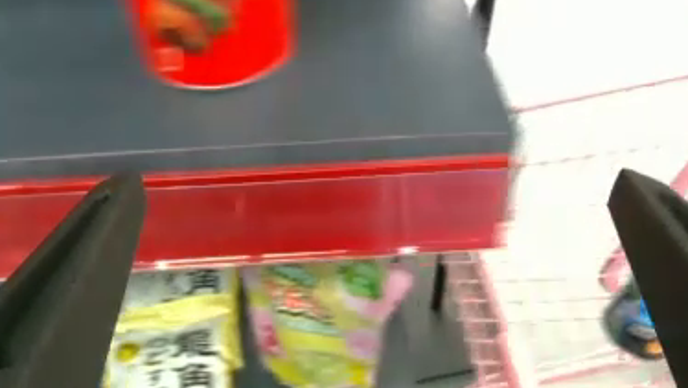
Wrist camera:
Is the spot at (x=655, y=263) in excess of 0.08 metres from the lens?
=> yes
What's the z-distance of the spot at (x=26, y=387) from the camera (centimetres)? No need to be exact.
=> The camera is 7 centimetres from the spot at (x=26, y=387).
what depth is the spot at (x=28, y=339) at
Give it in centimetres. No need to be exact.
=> Depth: 8 centimetres.
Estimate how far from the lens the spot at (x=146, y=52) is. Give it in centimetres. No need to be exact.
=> 24 centimetres.
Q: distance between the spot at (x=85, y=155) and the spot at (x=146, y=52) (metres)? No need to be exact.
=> Somewhere around 0.06 metres.
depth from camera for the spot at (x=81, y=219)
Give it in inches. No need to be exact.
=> Looks like 4 inches.
